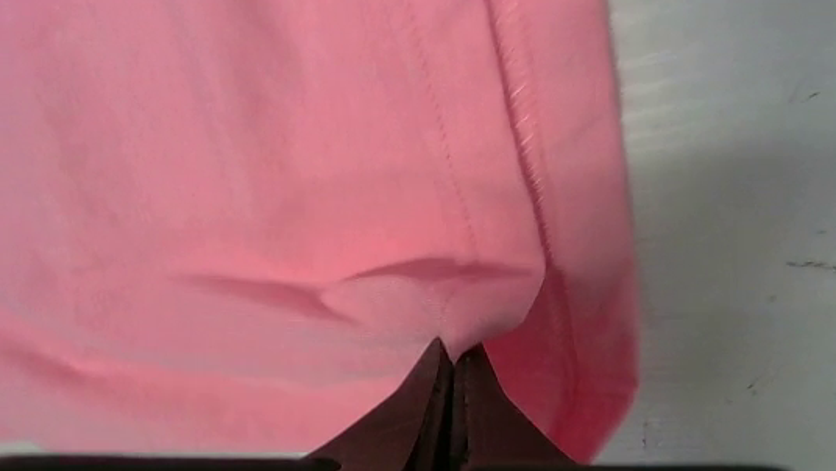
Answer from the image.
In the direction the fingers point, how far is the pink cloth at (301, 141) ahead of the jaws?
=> 4.1 cm.
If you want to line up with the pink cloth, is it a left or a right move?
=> Left.
